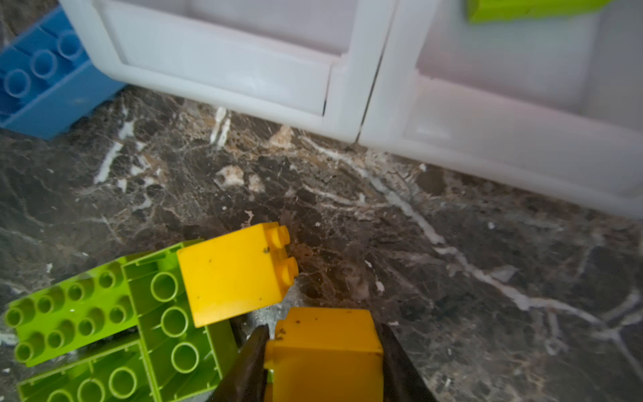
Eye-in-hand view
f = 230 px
Prompt: How wide does the yellow lego at x=239, y=271 measure?
Response: 0.031 m

